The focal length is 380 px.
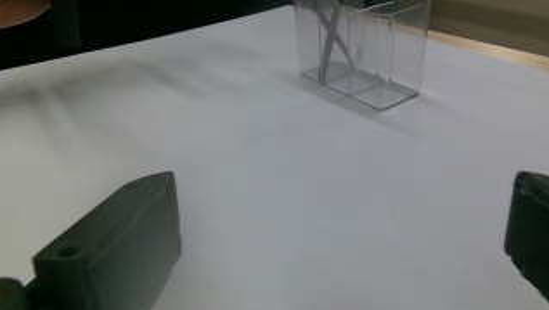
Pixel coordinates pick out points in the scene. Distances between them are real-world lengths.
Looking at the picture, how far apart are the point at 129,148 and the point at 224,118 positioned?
3.35 inches

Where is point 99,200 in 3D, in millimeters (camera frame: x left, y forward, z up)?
(121, 274, -32)

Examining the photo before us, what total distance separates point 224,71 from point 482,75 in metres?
0.285

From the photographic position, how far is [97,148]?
33.6 centimetres

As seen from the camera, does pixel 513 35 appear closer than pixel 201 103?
No

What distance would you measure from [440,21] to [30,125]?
1.545 meters

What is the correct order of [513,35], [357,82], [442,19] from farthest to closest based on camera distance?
[442,19] > [513,35] > [357,82]

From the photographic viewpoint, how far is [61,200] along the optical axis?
27.9cm

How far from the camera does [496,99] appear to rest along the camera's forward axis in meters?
0.328

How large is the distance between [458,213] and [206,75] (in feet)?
1.074

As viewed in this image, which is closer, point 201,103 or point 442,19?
point 201,103

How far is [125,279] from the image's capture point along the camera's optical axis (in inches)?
2.77

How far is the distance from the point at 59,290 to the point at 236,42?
51.7cm

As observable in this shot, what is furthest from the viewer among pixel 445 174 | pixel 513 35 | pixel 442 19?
pixel 442 19

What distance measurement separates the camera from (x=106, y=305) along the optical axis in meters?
0.064

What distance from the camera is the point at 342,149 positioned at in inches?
11.37

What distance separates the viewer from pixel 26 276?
22.1cm

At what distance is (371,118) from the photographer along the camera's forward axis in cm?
32.4

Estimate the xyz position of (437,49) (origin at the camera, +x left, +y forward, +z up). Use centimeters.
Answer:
(-20.0, 44.7, 13.0)

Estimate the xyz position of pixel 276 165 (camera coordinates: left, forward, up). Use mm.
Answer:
(-2, 282, -8)

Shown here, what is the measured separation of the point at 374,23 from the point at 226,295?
0.230m

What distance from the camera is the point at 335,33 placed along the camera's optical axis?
1.120 feet

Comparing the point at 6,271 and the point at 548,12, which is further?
the point at 548,12
